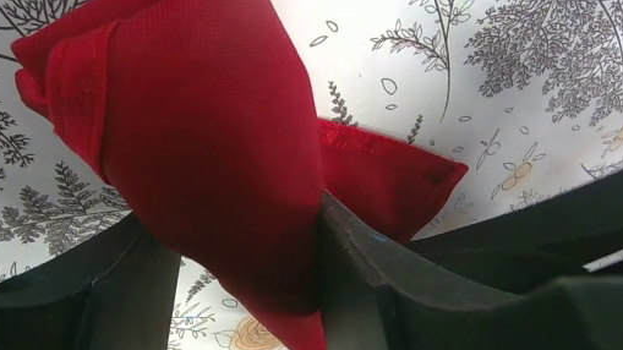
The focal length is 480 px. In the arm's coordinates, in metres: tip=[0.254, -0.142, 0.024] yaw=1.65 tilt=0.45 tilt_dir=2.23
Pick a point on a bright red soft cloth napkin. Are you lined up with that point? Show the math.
Bright red soft cloth napkin: pixel (173, 81)
Spot straight below the gripper: (244, 198)
Offset right in the image: about -0.022 m
Offset up in the image: about 0.055 m
Image right, in the arm's axes = (cos(yaw), sin(yaw)) = (cos(1.65), sin(1.65)) = (-0.079, 0.997)
Image up, in the arm's axes = (-sin(yaw), cos(yaw)) = (-0.997, -0.079)
Move = offset right * image right + offset up * image up = -0.022 * (-0.079, 0.997) + 0.055 * (-0.997, -0.079) = (-0.053, -0.026) m
Goal = tip + move = (0.254, -0.142) + (-0.053, -0.026) = (0.201, -0.168) m
Distance to move = sqrt((-0.053)^2 + (-0.026)^2) = 0.059 m
Lined up (within 0.02 m)? 0.059 >= 0.02, so no
